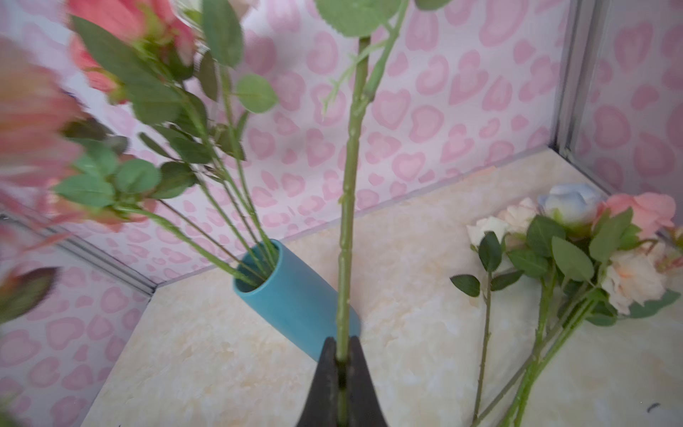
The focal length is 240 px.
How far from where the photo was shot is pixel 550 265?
0.32 m

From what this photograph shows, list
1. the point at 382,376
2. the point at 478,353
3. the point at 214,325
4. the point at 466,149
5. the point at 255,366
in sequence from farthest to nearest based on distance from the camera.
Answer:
the point at 214,325 > the point at 466,149 > the point at 255,366 > the point at 382,376 > the point at 478,353

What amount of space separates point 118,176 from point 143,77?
0.09 m

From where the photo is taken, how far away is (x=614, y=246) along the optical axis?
0.828 ft

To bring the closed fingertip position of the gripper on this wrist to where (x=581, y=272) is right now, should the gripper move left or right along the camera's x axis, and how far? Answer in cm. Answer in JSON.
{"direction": "right", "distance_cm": 26.4}

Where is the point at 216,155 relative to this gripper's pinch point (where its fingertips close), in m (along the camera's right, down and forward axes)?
(-0.130, -0.110, 0.162)

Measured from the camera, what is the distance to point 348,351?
0.08 metres

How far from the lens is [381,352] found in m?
0.37

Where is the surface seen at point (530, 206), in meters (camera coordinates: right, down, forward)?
(0.287, -0.011, 0.358)

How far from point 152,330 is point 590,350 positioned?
2.920 ft

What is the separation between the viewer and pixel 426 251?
44.3 centimetres

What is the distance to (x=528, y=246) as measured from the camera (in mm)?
345

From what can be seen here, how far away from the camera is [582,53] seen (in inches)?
14.90

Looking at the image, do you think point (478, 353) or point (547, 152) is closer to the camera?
point (478, 353)

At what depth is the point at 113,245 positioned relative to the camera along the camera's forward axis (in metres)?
0.69

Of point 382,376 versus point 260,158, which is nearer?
point 382,376

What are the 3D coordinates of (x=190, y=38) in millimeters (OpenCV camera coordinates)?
(-165, -182, 264)

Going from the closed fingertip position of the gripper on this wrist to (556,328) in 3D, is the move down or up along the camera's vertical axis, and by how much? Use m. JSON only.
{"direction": "down", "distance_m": 0.068}

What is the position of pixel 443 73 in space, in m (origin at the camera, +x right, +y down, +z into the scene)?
(0.183, -0.232, 0.421)

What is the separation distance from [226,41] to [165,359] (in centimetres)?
64.5

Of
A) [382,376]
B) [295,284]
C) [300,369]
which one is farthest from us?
[300,369]

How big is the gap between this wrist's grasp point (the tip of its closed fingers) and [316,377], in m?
0.02

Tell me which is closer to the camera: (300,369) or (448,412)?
(448,412)

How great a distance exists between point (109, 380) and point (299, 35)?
85.1 centimetres

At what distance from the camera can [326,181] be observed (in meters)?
0.56

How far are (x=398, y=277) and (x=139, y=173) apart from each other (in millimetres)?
389

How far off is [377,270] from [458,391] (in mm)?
209
